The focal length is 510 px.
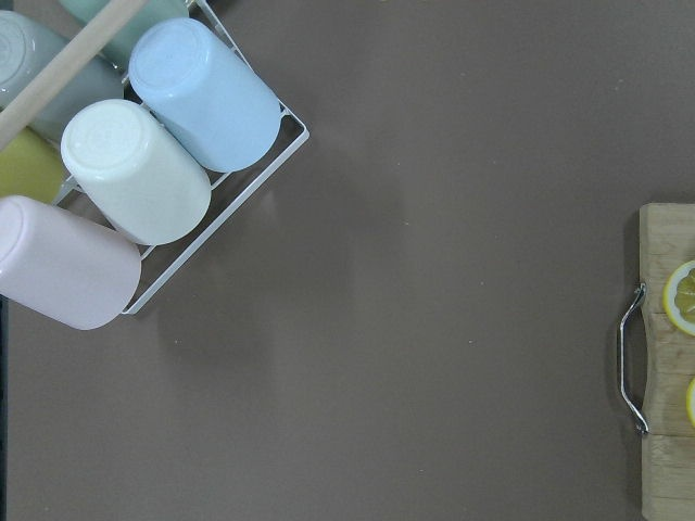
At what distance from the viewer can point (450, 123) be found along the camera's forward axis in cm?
43.0

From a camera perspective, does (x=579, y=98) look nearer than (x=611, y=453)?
No

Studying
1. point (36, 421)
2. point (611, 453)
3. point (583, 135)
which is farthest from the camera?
point (36, 421)

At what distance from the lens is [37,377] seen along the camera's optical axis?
45.2 cm

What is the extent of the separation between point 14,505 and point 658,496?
1.725 feet

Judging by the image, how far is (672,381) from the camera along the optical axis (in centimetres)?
36.9

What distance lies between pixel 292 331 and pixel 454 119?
226 mm

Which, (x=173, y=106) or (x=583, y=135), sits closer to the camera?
(x=173, y=106)

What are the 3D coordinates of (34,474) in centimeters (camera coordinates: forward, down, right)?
(44.2, 18.6, -27.6)

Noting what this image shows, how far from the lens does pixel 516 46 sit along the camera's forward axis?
0.430 metres

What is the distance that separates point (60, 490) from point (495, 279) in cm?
41.5

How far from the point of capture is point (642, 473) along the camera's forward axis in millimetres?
377

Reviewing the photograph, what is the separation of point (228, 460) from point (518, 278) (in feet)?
0.928

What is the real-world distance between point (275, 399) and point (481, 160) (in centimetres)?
26.5

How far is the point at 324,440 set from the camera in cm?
41.4

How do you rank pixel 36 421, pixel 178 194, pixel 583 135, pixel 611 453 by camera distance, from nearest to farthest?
1. pixel 178 194
2. pixel 611 453
3. pixel 583 135
4. pixel 36 421

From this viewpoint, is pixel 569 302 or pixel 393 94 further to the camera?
pixel 393 94

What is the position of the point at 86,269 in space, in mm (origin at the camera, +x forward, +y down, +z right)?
(313, 4, -162)

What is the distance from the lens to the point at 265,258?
17.24 inches

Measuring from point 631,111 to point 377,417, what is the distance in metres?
0.325

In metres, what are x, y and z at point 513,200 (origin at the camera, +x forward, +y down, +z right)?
(0.416, -0.052, 0.136)

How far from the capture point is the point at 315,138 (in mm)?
444

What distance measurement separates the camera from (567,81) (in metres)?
0.421
